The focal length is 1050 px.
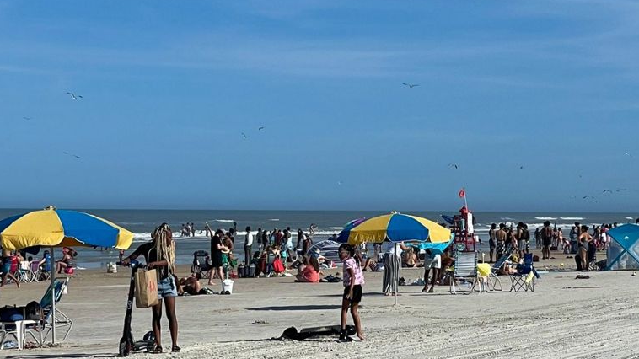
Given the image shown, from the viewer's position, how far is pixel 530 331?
44.6 feet

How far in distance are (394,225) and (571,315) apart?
317 cm

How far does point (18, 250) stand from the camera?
11.8m

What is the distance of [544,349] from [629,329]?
2518 millimetres

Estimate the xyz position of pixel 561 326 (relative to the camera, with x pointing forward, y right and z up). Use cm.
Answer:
(1420, 329, -200)

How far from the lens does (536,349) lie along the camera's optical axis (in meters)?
11.7

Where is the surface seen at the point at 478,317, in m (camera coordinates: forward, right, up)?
(15.99, 2.43, -2.11)

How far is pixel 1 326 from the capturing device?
1268cm

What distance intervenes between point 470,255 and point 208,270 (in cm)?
822

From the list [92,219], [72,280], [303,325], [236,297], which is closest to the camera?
[92,219]

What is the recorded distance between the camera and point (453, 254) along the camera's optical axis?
25331 mm

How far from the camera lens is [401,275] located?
1033 inches

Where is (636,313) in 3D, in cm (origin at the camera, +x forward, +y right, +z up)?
(1606, 489, -206)

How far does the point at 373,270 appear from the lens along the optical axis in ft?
103

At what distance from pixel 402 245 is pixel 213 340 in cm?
2004

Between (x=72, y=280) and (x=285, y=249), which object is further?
(x=285, y=249)

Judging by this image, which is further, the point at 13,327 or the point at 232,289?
the point at 232,289

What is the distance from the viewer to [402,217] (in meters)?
17.3

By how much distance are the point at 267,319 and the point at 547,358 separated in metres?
6.00

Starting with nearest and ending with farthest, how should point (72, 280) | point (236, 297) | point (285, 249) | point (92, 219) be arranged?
point (92, 219) → point (236, 297) → point (72, 280) → point (285, 249)

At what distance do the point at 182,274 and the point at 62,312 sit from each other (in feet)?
44.8

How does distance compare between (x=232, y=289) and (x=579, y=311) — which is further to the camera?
(x=232, y=289)

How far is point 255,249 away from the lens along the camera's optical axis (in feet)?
178
